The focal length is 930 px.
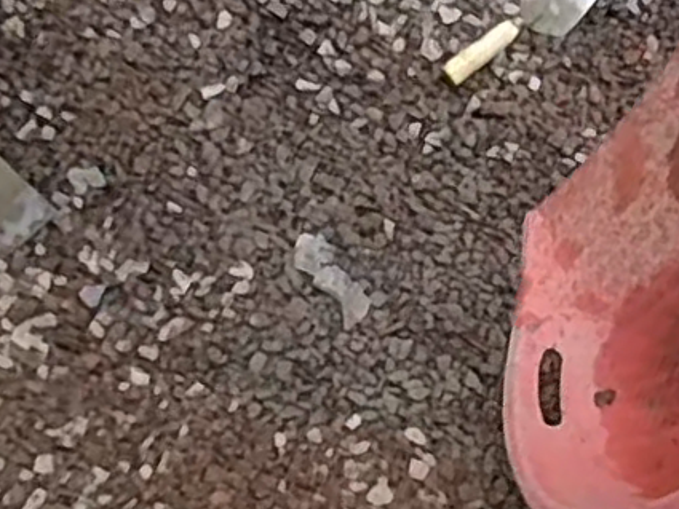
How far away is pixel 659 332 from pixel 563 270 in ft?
0.460

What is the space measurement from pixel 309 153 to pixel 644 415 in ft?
2.352

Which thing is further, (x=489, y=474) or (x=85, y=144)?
(x=85, y=144)

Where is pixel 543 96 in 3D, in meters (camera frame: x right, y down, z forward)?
(0.308, -0.239, 1.378)

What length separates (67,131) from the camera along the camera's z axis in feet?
4.655

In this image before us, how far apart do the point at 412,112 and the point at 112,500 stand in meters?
0.668

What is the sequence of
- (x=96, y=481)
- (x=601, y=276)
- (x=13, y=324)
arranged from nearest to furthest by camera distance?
1. (x=601, y=276)
2. (x=96, y=481)
3. (x=13, y=324)

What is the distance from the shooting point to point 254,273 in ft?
4.269

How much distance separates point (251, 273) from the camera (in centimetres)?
130.1

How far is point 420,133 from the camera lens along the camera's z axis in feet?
4.595

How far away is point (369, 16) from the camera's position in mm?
1431

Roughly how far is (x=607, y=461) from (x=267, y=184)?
71.5 centimetres

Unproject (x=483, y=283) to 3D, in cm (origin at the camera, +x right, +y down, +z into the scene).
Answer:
(20.5, 4.1, 132.1)

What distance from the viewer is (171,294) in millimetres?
1279

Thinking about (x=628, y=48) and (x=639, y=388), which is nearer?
(x=639, y=388)

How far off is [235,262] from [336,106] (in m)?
0.296

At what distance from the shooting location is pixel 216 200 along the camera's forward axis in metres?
1.366

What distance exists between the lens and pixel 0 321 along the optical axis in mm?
1256

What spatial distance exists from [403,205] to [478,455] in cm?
37.6

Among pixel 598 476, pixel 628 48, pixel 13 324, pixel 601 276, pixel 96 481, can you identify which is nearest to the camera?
pixel 598 476

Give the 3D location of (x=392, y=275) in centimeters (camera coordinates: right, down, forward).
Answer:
(7.5, 2.9, 130.7)

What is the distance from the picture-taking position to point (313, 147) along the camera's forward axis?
1.418 m

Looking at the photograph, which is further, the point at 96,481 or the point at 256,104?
the point at 256,104
